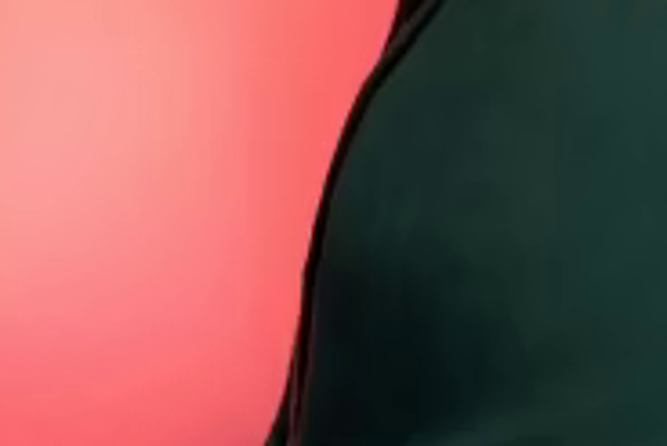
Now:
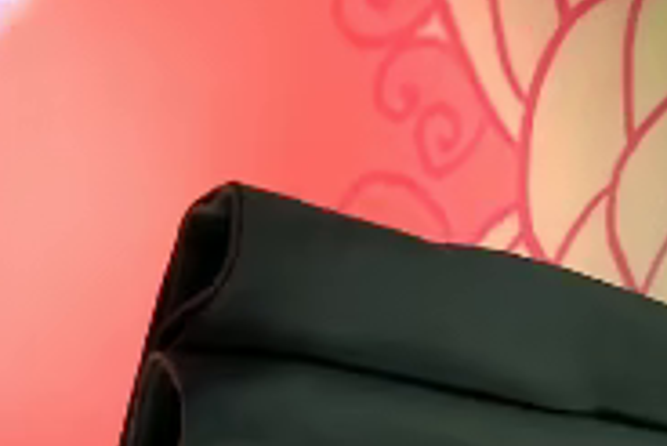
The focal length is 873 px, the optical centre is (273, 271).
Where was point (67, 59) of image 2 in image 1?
out of view
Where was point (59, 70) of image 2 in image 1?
out of view
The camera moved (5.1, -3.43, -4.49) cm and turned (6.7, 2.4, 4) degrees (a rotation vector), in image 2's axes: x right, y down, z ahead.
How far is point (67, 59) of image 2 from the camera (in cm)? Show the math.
Same point in image 1: out of view, so can't triangulate
Estimated depth ≈ 23.1 cm
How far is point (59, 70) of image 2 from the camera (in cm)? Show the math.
Same point in image 1: out of view, so can't triangulate
Estimated depth ≈ 23.1 cm
